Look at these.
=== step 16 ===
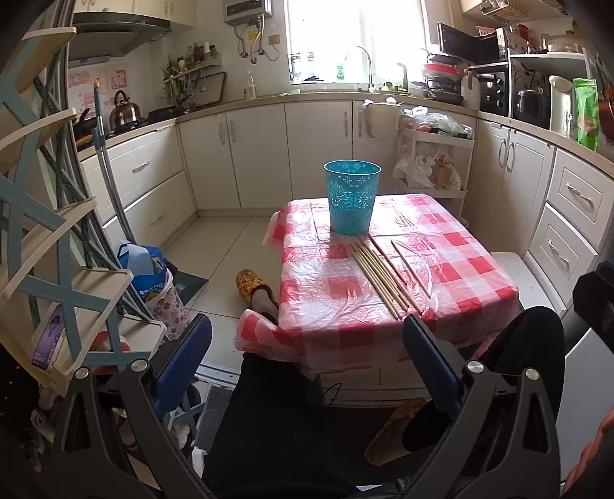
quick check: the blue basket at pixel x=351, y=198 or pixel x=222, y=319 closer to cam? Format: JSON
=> {"result": "blue basket at pixel x=351, y=198"}
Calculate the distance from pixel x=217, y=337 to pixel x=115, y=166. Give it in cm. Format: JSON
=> {"result_cm": 96.4}
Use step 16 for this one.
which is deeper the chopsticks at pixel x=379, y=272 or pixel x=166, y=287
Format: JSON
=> {"result": "pixel x=166, y=287"}
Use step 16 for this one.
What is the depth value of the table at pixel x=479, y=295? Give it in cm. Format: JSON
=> {"result_cm": 36.1}
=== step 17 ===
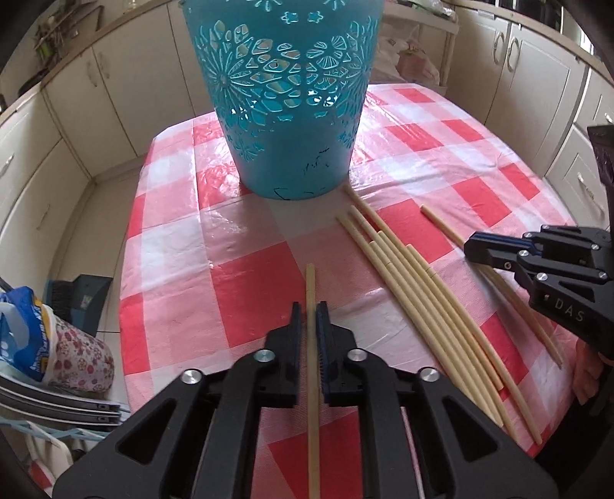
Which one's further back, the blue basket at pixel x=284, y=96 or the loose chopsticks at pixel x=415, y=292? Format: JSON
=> {"result": "loose chopsticks"}
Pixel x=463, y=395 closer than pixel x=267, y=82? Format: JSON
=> {"result": true}
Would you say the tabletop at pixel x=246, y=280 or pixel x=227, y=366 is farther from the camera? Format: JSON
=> {"result": "tabletop at pixel x=246, y=280"}
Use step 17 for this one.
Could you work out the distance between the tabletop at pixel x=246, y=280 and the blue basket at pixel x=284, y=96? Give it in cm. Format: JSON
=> {"result_cm": 11.0}
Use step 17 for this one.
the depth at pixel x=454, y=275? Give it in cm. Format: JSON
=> {"result_cm": 14.1}
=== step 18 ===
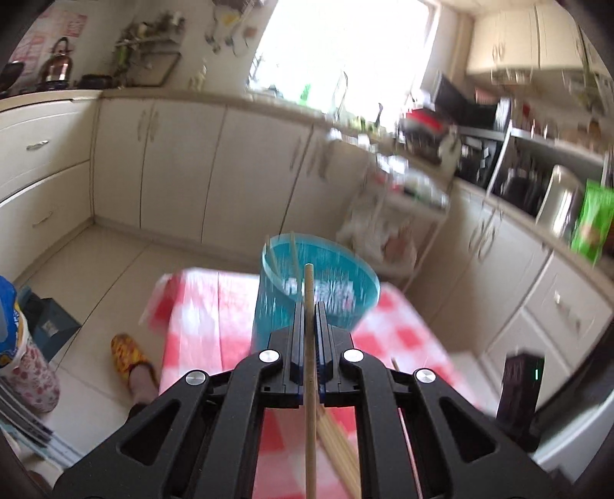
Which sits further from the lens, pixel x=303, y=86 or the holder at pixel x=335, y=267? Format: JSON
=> {"result": "pixel x=303, y=86"}
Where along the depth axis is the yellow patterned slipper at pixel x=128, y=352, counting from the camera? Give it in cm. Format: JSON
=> {"result_cm": 48.2}
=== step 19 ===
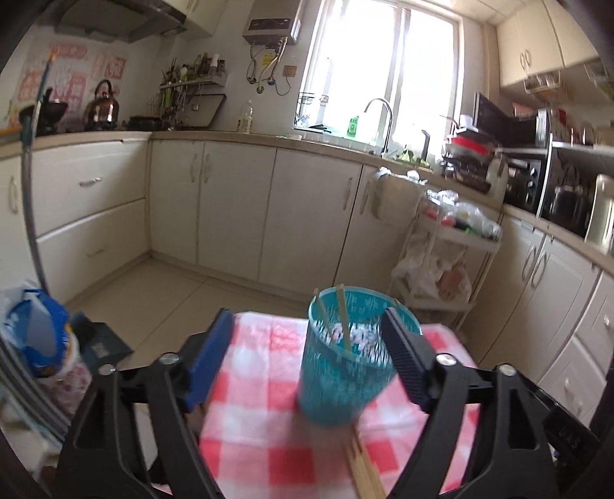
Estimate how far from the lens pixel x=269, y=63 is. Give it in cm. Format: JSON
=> {"result_cm": 121.5}
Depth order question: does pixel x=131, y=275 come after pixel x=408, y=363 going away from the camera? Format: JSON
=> {"result": true}
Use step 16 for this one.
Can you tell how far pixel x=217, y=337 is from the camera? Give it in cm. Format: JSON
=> {"result_cm": 83.7}
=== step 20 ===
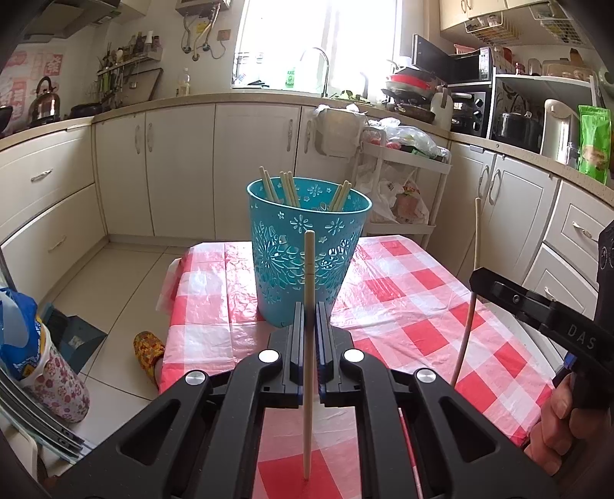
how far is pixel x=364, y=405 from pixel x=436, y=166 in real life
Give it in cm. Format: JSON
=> {"result_cm": 93.7}
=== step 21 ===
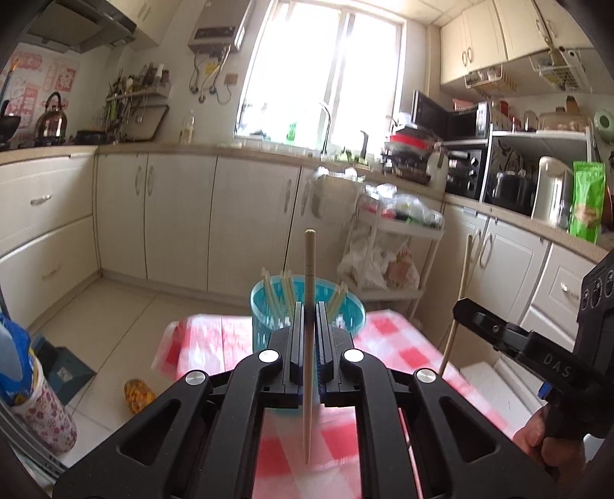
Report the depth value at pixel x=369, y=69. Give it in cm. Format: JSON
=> {"result_cm": 137.1}
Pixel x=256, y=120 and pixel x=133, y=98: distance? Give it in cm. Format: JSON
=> {"result_cm": 94.3}
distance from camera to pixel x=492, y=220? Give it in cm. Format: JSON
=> {"result_cm": 73.0}
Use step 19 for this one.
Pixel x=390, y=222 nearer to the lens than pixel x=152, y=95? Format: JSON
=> {"result": true}
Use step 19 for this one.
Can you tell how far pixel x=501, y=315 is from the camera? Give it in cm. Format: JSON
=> {"result_cm": 74.2}
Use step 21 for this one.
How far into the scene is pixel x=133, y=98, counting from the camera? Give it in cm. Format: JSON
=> {"result_cm": 105.1}
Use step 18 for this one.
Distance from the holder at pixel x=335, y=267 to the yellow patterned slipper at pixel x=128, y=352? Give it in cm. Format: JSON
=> {"result_cm": 62.4}
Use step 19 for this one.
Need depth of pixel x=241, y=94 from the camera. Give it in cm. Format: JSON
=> {"result_cm": 132.6}
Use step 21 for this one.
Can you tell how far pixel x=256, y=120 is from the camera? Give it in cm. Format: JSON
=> {"result_cm": 142.6}
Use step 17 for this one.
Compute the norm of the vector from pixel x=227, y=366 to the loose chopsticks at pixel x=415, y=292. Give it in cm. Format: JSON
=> {"result_cm": 11.9}
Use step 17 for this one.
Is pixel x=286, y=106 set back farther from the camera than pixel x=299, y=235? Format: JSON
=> {"result": false}
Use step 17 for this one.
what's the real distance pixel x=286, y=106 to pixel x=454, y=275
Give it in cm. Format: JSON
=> {"result_cm": 15.2}
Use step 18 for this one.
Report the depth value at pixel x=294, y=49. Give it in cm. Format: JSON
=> {"result_cm": 115.2}
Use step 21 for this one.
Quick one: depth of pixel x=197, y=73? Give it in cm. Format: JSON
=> {"result_cm": 115.7}
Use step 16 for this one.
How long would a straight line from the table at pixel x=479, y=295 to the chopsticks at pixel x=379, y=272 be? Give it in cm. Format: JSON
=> {"result_cm": 21.3}
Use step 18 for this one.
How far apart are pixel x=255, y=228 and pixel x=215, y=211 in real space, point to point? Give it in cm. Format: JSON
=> {"result_cm": 20.7}
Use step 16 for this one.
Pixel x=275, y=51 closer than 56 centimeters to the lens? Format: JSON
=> {"result": false}
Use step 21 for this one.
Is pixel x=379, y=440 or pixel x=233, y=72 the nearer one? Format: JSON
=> {"result": "pixel x=379, y=440"}
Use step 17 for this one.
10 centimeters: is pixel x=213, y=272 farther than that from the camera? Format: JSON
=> {"result": true}
